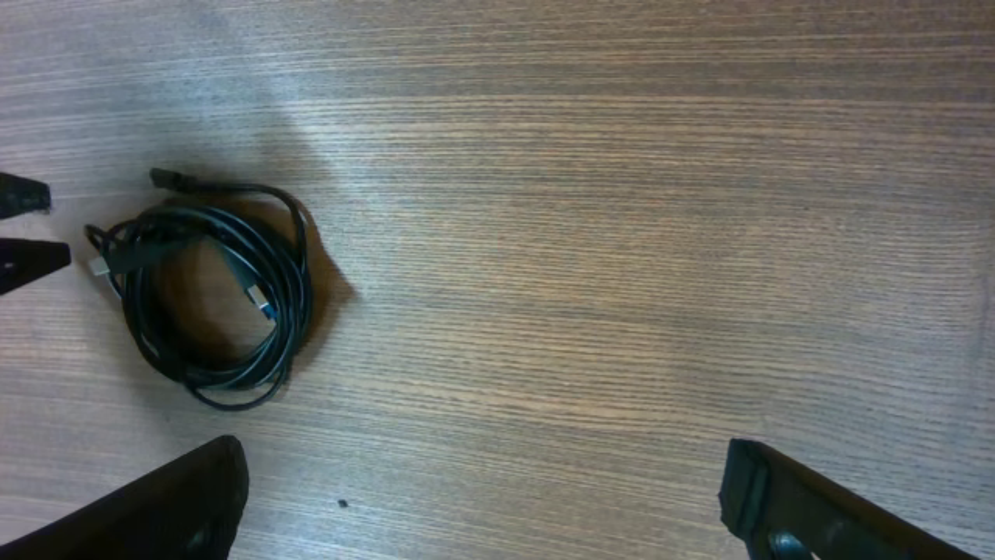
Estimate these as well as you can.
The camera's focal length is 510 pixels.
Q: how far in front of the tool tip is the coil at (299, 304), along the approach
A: 145 mm
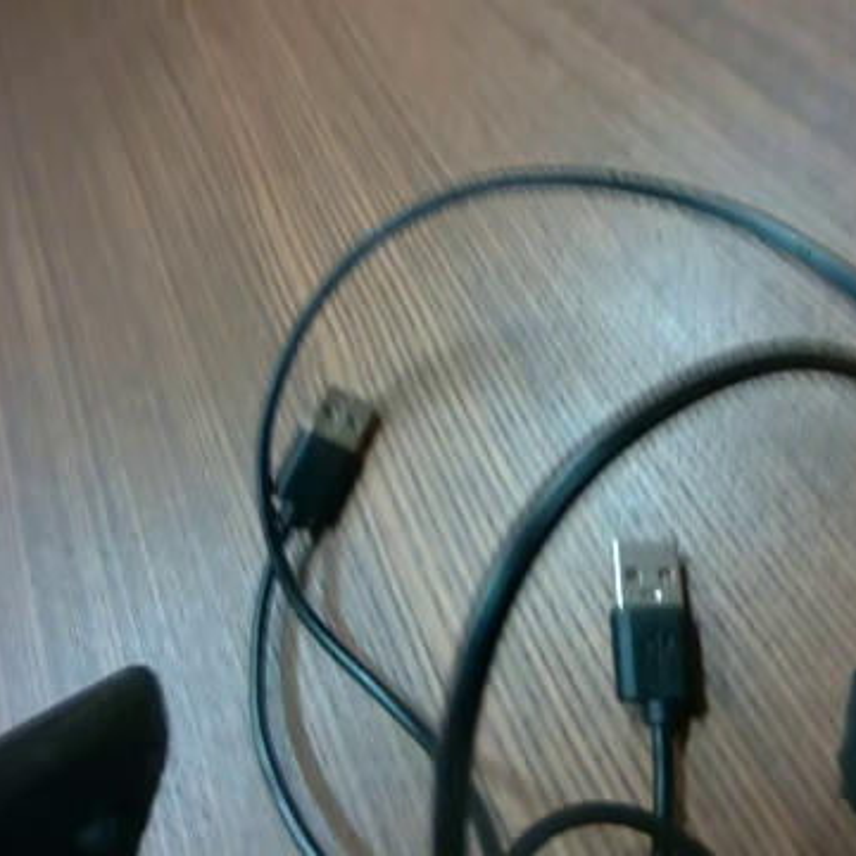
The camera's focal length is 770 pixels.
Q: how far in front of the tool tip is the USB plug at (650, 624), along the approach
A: 39 mm
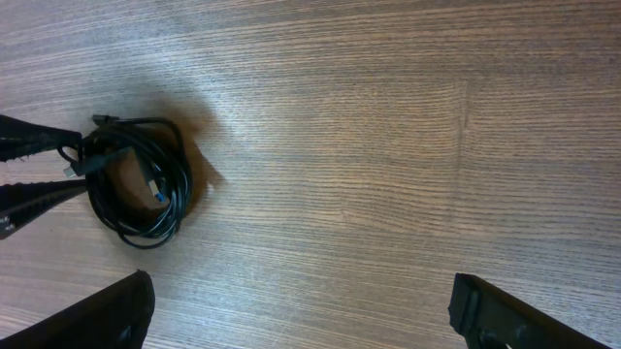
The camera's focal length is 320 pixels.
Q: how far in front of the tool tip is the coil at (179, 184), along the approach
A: 151 mm
